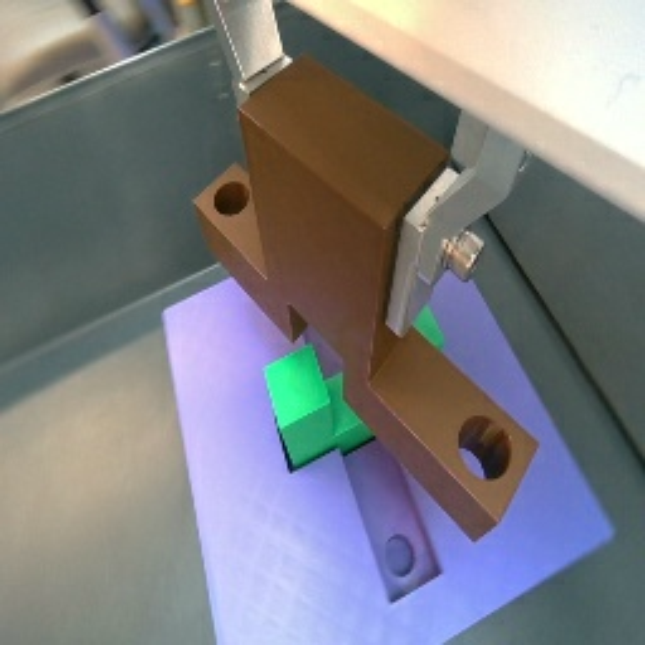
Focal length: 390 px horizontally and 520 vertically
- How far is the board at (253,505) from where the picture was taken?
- 25.0 cm.
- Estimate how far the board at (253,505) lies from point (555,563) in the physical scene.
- 17.9 cm.
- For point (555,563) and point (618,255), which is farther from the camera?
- Point (618,255).
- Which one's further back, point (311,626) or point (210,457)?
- Point (210,457).
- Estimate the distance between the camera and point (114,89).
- 29.0 cm.
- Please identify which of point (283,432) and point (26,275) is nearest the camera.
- Point (283,432).
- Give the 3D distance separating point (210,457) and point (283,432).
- 7.5 cm.
